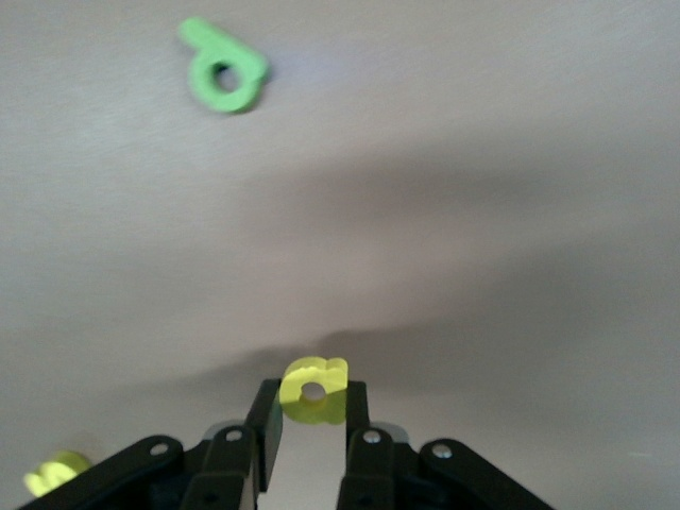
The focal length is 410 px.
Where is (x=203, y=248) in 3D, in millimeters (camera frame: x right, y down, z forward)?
(-59, -4, 175)

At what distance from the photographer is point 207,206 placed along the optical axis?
17.0cm

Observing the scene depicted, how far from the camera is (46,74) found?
0.517ft

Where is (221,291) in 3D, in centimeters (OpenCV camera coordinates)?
(-5.3, 1.5, 17.9)

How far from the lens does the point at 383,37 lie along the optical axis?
6.10 inches

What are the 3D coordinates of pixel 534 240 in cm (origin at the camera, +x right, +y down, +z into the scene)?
(8.2, -0.7, 17.4)

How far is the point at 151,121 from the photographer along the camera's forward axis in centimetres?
16.2

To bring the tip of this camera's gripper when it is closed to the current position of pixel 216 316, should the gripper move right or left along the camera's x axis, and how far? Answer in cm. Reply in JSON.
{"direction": "left", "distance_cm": 4.5}

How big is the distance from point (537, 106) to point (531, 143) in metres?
0.014

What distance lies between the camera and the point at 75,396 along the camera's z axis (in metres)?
0.192

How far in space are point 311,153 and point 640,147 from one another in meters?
0.133

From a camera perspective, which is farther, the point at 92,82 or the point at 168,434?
the point at 168,434

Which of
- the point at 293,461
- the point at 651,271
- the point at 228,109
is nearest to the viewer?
the point at 228,109

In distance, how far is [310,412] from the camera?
0.154 meters

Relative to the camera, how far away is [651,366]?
18.9 centimetres

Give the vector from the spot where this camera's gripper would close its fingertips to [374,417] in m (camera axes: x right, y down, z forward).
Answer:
(0.026, 0.017, 0.031)

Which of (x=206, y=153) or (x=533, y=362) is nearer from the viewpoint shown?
(x=206, y=153)

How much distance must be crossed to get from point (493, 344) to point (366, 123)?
0.112 m

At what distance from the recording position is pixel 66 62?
6.16 inches

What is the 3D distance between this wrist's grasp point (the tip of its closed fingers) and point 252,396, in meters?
0.043

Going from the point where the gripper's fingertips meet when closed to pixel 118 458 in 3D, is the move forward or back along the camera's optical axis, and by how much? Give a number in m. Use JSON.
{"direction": "back", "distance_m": 0.057}

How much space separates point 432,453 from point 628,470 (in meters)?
0.161

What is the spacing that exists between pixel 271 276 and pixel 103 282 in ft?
0.241

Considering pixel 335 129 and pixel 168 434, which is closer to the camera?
pixel 335 129

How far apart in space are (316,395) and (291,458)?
0.055 metres

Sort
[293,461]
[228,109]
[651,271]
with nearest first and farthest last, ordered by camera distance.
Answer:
[228,109]
[651,271]
[293,461]

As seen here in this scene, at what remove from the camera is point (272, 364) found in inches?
7.40
